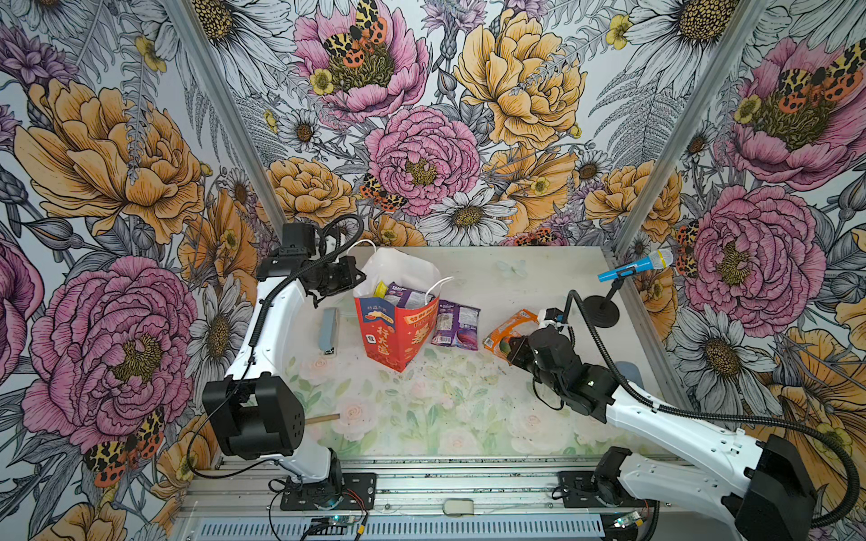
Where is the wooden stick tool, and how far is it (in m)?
(326, 418), 0.866 m
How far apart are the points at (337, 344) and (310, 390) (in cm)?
14.0
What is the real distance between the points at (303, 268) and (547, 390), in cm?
68.1
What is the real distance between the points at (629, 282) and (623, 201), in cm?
28.6
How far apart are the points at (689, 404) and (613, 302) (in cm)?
33.4
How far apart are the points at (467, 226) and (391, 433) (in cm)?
71.0
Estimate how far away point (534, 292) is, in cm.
112.4
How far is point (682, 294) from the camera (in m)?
0.963
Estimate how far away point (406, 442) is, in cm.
82.8
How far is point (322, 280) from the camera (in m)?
0.687
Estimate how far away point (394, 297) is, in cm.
91.9
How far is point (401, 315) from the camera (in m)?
0.770
